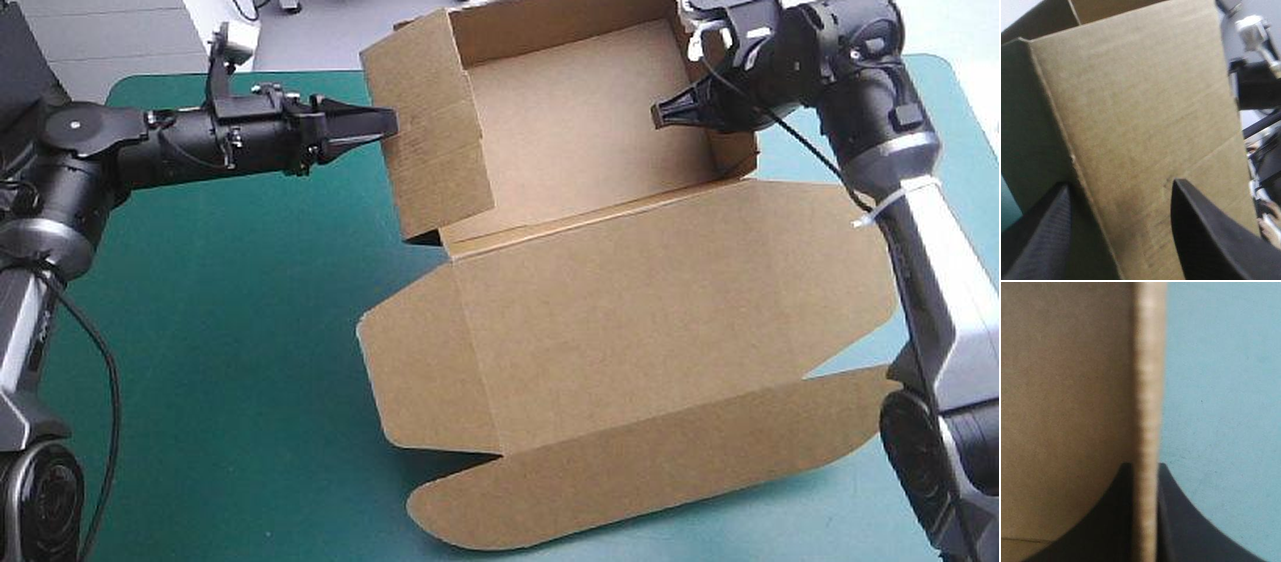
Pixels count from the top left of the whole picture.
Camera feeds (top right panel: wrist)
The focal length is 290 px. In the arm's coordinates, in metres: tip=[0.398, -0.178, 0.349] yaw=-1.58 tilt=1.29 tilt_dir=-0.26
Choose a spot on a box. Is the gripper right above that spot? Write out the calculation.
Box: at (1139, 116)
Spot straight below the gripper: (1120, 202)
Error right in the image ~ -0.007 m (as if seen from straight overhead; perspective puts the point's pixel right of the landing spot)
Error up in the image ~ 0.029 m
Image right, in the arm's axes = (cos(yaw), sin(yaw)) = (cos(-1.58), sin(-1.58)) = (-0.009, -1.000)
Image up, in the arm's axes = (-sin(yaw), cos(yaw)) = (1.000, -0.009)
Move = error right * image right + error up * image up = -0.007 * (-0.009, -1.000) + 0.029 * (1.000, -0.009) = (0.029, 0.007) m
New position = tip + move = (0.398, -0.178) + (0.029, 0.007) = (0.427, -0.171) m
Distance to move = sqrt(0.029**2 + 0.007**2) = 0.030 m
Lined up (within 0.02 m)? 0.030 >= 0.02, so no
